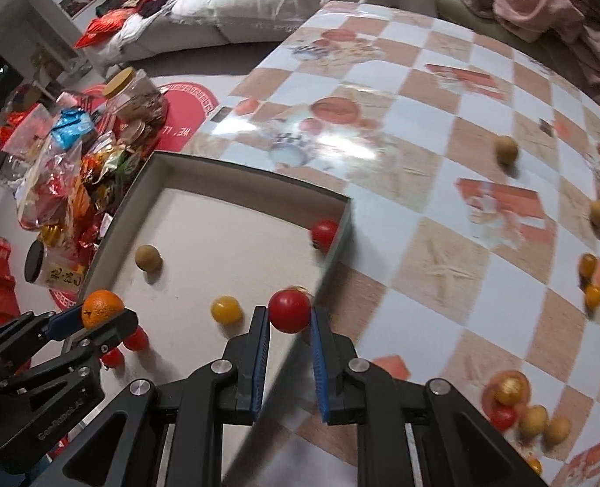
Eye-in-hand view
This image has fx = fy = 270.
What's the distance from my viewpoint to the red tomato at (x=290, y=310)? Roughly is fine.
About 11 cm.
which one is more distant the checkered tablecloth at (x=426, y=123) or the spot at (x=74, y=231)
That's the spot at (x=74, y=231).
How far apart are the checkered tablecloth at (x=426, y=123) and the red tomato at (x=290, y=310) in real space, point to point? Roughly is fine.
Best guess: 22 cm.
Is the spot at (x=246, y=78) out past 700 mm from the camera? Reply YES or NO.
NO
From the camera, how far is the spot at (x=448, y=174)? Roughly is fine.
20 cm from the camera.
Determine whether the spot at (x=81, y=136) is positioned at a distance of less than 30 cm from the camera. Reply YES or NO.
NO
